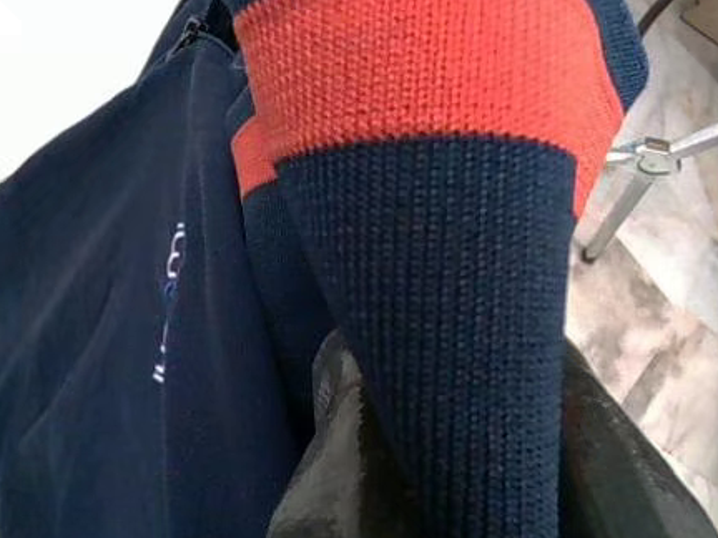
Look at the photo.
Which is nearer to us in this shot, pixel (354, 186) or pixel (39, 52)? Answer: pixel (354, 186)
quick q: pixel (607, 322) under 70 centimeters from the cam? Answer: no
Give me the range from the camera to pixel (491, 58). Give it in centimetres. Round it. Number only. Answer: 6
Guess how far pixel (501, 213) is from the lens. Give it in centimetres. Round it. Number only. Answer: 6
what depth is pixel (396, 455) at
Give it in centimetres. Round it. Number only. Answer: 6
